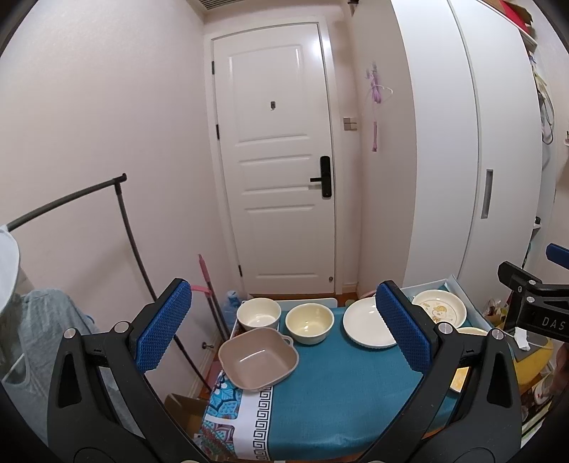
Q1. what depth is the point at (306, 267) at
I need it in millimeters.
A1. Roughly 1542 millimeters.

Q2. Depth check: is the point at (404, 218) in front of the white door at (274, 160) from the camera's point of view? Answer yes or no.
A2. Yes.

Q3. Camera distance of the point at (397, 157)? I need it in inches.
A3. Roughly 29.5 inches.

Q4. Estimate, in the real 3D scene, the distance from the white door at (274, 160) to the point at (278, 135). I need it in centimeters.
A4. Roughly 16.2 centimeters.

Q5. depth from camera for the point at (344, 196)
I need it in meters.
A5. Roughly 1.345 meters.

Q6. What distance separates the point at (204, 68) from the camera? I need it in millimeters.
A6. Roughly 1095 millimeters.

